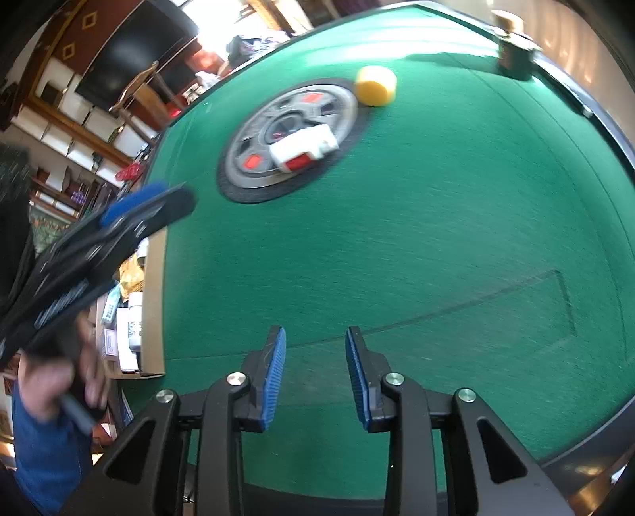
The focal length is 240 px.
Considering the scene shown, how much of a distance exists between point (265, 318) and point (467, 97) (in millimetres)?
311

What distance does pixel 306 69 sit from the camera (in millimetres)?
322

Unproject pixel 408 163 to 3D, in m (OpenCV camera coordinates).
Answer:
(0.081, -0.092, 0.188)

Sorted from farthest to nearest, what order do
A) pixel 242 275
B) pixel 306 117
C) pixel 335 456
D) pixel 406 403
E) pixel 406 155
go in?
pixel 306 117 → pixel 242 275 → pixel 406 155 → pixel 335 456 → pixel 406 403

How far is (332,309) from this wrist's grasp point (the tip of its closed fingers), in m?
0.055

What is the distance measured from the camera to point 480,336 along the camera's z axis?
0.129 metres

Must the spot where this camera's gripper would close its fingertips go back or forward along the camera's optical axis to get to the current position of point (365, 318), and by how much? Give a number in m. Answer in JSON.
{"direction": "forward", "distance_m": 0.040}

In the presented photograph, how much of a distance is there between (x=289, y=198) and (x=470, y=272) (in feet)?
0.578

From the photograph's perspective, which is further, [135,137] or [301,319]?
[135,137]

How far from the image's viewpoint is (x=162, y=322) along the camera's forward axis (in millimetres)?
276

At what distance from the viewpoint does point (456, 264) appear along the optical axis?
0.493 ft

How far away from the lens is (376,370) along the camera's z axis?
3.29 inches

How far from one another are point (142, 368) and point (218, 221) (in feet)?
0.666

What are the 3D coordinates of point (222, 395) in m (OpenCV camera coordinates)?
(-0.030, 0.041, 0.068)

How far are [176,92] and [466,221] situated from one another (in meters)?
2.633

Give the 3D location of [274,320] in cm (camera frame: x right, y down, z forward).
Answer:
(-3.4, 4.3, 20.2)

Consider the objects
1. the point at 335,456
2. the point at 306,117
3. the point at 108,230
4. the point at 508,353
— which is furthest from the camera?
the point at 306,117

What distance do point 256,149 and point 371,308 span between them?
0.252m

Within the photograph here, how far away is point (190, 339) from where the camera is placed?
242mm

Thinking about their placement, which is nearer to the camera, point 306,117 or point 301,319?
point 301,319

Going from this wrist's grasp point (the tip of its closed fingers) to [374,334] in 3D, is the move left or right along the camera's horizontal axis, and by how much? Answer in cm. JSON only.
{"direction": "right", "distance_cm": 4.0}

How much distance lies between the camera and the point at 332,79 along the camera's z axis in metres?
0.278

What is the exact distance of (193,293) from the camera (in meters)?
0.261

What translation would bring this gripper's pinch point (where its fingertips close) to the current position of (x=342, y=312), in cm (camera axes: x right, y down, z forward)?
(1.9, -0.4, 4.9)

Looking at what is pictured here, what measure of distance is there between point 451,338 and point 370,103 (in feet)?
0.800

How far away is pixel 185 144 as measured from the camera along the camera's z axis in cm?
43.7
